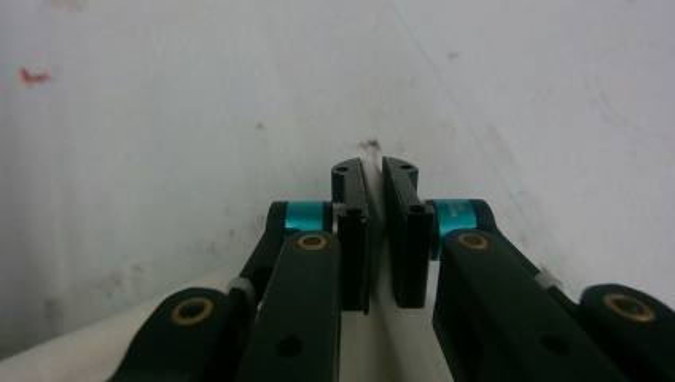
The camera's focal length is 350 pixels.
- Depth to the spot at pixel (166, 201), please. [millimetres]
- About 123 millimetres
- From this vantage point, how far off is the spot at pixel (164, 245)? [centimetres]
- About 11.7 centimetres
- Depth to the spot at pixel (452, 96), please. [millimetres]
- About 144 millimetres
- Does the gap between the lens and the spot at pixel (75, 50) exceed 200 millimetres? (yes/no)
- No
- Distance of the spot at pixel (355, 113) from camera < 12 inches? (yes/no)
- Yes
